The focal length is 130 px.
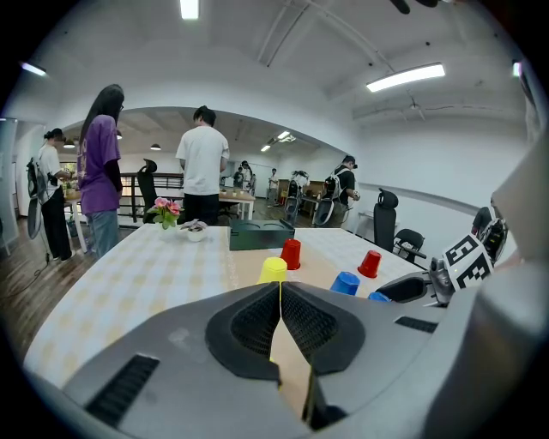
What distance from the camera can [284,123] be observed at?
6.506ft

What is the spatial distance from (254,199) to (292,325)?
1806mm

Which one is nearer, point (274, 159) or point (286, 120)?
point (286, 120)

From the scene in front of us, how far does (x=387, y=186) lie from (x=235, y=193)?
3.022 metres

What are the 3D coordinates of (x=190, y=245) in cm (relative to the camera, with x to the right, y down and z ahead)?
(-28.9, 8.7, 38.3)

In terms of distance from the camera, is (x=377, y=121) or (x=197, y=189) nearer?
(x=197, y=189)

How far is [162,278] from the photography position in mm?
226

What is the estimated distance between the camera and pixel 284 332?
179 millimetres

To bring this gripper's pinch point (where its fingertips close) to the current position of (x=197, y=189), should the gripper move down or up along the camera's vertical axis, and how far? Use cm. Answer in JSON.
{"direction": "up", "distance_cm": 32.8}

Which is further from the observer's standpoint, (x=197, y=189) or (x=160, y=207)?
(x=197, y=189)

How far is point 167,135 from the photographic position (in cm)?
343.3

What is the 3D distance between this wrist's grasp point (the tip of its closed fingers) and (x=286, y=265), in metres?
0.154

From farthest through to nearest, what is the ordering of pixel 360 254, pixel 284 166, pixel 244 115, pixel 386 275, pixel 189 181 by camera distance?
pixel 284 166, pixel 244 115, pixel 189 181, pixel 360 254, pixel 386 275

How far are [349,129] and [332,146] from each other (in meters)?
0.789

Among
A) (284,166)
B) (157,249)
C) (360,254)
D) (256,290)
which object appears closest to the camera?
(256,290)

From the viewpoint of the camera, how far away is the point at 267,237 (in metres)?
0.450

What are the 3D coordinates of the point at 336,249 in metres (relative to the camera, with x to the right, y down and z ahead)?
(0.269, 0.135, 0.540)

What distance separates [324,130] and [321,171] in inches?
67.28

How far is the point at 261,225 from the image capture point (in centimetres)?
48.9

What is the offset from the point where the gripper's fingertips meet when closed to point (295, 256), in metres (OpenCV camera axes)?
(0.046, 0.052, 0.249)

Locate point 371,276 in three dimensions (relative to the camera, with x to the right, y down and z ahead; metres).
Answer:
(0.313, 0.187, 0.349)

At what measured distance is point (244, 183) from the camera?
349.1 centimetres

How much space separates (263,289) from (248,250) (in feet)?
1.146

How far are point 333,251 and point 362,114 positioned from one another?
11.637ft

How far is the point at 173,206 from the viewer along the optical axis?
379 millimetres

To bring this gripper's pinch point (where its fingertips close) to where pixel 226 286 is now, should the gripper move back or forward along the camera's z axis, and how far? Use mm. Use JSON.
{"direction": "forward", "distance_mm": 150}

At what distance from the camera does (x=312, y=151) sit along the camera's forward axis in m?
4.234
